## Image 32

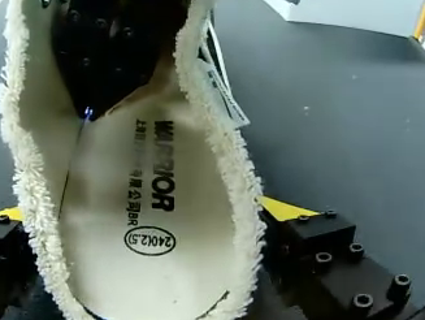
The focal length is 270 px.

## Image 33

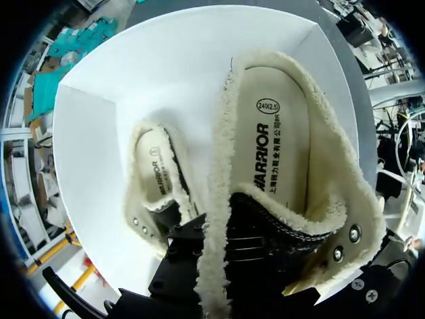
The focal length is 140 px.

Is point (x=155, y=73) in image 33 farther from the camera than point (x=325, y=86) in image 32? nope
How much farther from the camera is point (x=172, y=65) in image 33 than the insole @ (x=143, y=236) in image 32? 6.7 centimetres
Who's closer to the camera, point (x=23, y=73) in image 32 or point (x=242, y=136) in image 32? point (x=23, y=73) in image 32
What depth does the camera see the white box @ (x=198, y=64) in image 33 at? about 16.9 centimetres
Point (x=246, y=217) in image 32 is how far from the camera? about 8.9 centimetres
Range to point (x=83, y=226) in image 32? about 8.9 centimetres
